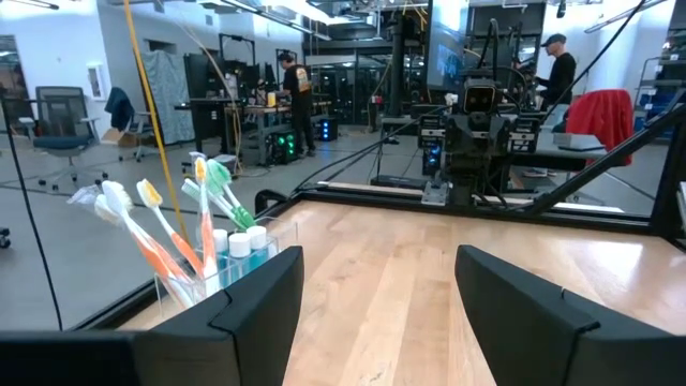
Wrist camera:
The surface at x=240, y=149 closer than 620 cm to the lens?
yes
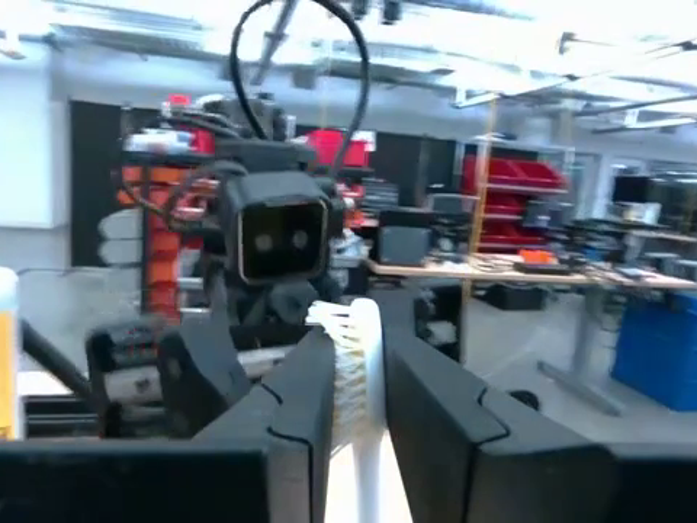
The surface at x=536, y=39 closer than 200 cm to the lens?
no
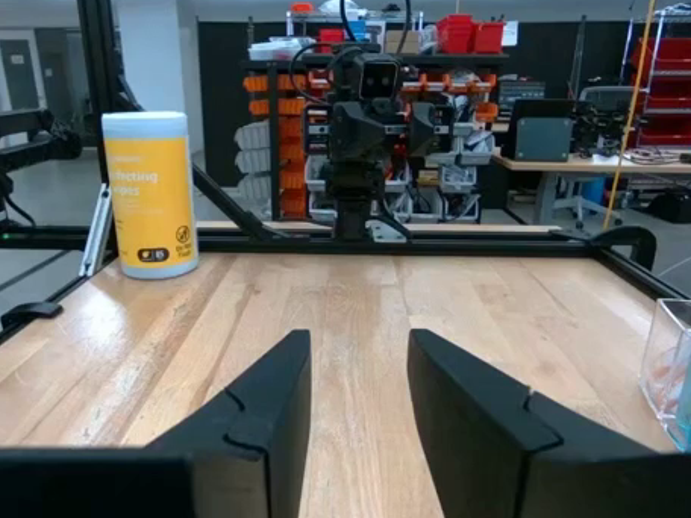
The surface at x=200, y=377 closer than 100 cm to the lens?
yes
